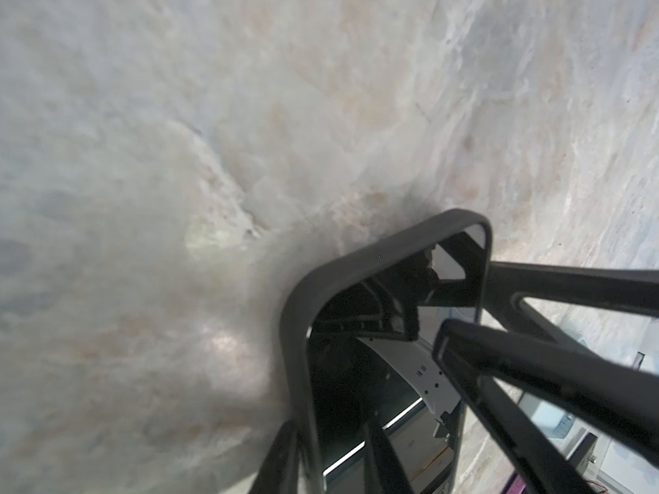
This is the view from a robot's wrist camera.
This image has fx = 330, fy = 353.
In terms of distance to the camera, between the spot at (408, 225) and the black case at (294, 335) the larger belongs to the spot at (408, 225).
